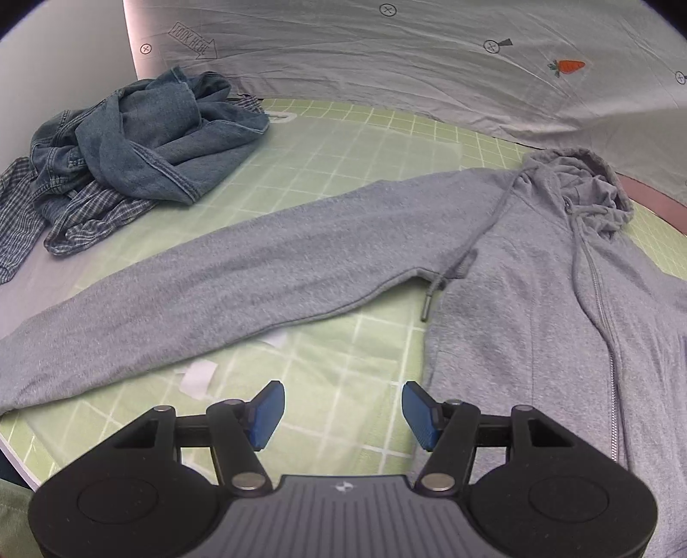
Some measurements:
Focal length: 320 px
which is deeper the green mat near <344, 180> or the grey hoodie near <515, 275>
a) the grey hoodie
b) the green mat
b)
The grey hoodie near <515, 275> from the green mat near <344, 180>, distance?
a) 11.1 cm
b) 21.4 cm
b)
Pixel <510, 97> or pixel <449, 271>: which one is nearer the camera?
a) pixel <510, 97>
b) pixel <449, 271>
b)
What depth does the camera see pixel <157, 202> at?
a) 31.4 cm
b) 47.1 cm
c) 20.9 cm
a)
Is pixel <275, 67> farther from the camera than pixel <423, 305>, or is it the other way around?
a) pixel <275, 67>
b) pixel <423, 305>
a)
